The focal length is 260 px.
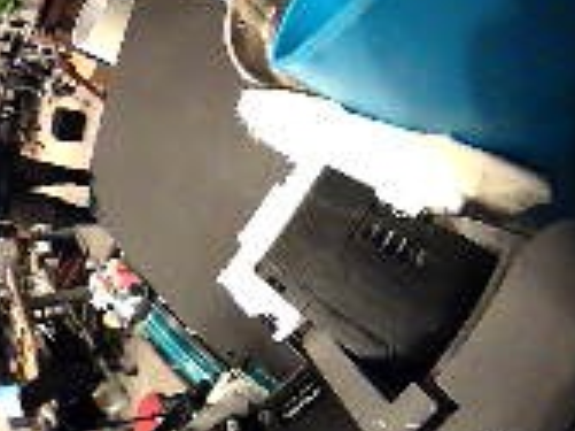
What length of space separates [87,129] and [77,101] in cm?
67.4

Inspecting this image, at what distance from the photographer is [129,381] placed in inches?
104.02

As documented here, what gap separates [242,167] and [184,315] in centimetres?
28.3

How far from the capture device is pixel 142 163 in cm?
45.2

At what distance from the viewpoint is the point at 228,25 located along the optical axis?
0.241m

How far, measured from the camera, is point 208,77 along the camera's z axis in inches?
14.41

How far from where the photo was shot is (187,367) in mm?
589

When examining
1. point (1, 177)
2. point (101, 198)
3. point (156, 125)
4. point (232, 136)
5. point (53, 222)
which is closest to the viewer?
point (232, 136)

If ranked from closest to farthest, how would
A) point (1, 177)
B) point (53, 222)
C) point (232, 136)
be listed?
1. point (232, 136)
2. point (1, 177)
3. point (53, 222)

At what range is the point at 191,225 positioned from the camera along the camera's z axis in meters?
0.410

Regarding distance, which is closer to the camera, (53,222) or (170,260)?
(170,260)

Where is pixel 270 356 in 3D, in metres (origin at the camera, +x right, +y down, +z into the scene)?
(-0.015, 0.204, 0.374)

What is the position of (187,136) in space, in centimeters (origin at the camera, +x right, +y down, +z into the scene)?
(-16.0, -12.7, 39.5)

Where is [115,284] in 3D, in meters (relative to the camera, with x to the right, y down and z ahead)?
(-1.097, 0.526, 1.535)

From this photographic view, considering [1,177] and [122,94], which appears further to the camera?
[1,177]

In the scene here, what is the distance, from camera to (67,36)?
0.741m

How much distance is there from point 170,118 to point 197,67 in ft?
0.349

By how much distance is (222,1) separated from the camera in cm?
33.7

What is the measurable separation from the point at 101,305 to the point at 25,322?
54.9cm

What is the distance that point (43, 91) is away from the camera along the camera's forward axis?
3.020m

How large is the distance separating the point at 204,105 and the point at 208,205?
6.29 inches

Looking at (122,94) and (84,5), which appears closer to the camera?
(122,94)

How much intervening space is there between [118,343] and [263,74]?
347.0 centimetres
